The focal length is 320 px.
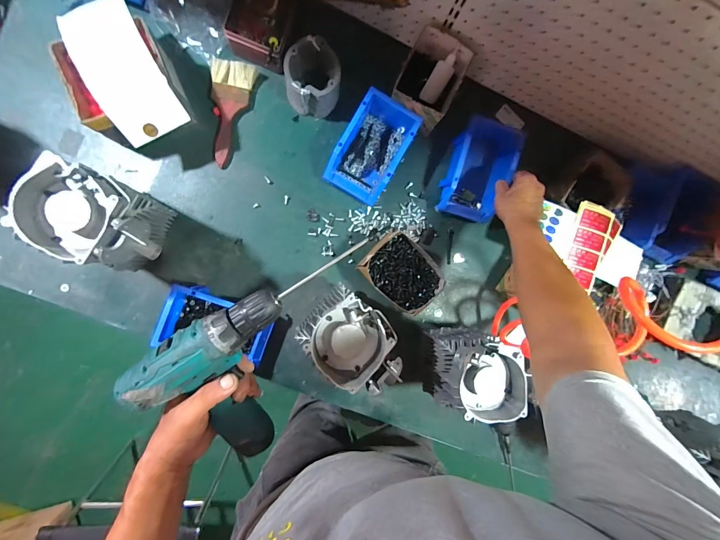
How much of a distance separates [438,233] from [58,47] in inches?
28.09

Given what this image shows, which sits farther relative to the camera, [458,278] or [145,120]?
[458,278]

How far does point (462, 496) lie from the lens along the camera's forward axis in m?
0.26

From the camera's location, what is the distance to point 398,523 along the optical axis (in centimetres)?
23.8

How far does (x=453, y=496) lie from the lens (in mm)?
267

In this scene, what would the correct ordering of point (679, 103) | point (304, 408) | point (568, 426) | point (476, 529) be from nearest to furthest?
1. point (476, 529)
2. point (568, 426)
3. point (679, 103)
4. point (304, 408)

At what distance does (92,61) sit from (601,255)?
0.96 metres

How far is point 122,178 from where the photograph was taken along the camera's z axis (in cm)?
60.2

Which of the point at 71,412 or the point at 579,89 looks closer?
the point at 579,89

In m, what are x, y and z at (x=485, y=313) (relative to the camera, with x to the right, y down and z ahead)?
(0.277, 0.097, 0.701)

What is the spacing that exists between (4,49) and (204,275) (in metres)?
0.53

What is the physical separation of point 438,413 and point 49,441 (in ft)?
5.61

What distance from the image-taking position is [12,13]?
57.3cm

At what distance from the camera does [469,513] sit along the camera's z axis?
0.802 feet

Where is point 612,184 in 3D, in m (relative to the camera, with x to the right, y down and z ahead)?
(0.516, -0.176, 0.647)

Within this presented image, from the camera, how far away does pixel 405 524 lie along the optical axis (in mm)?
236

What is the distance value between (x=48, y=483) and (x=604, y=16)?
233.8 cm

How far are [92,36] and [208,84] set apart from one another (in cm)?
17.3

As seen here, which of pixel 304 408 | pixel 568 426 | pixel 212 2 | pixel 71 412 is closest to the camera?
pixel 568 426

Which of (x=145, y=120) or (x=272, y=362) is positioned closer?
(x=145, y=120)

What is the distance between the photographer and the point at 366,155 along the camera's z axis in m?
0.66

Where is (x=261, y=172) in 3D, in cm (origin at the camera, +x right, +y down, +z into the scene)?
(-19.7, -19.4, 63.0)

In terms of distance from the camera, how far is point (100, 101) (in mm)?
496
